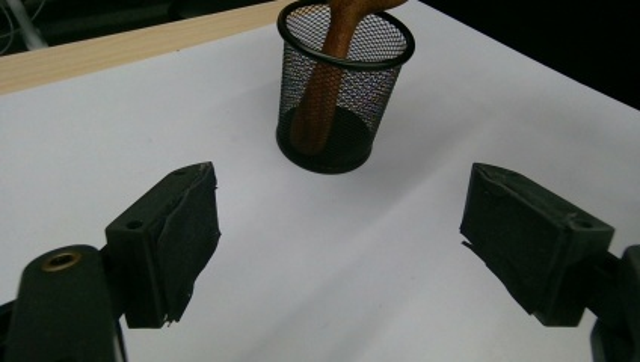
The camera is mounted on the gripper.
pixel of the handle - (322, 83)
